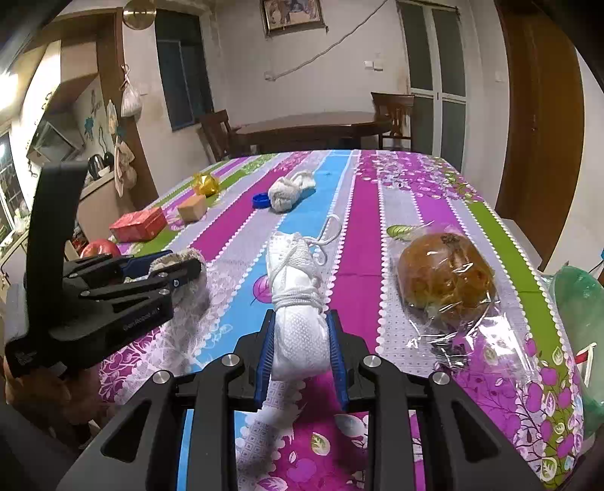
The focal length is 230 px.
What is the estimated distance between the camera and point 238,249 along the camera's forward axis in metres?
0.28

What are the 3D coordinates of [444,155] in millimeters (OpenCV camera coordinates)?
(1564, -1130, 2010)

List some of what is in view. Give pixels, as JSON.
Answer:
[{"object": "white cord-wrapped cloth roll", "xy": [298, 302]}]

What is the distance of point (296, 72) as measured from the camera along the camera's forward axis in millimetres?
1790

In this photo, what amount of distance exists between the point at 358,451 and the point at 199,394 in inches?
4.22

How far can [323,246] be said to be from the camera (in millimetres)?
264

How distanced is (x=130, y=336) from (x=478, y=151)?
287.4cm

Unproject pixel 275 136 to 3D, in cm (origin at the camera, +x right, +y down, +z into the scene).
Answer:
(-14.8, -70.6, 120.8)

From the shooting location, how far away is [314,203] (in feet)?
1.18

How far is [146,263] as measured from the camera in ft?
0.56

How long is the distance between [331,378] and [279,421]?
0.152 feet

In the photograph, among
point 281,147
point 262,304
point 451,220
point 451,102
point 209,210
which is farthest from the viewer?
point 451,102

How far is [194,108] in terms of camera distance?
70.11 inches

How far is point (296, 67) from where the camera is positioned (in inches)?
69.06

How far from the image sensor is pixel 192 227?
0.36 meters

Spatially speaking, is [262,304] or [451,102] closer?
[262,304]

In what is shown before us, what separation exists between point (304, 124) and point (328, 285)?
1.26 m

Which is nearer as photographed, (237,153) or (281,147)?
(281,147)
